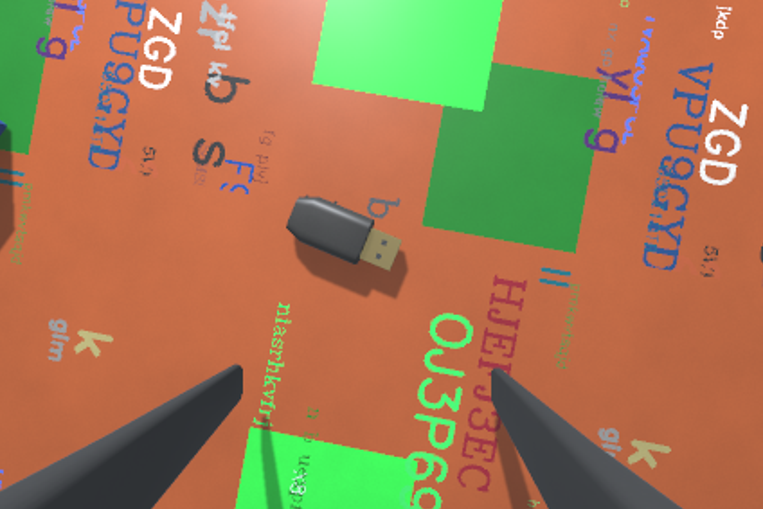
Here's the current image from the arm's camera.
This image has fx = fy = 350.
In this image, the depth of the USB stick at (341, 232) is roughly 123 millimetres.
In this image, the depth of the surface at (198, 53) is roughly 135 millimetres.
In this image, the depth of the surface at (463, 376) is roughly 131 millimetres.
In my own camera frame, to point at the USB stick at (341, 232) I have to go up.
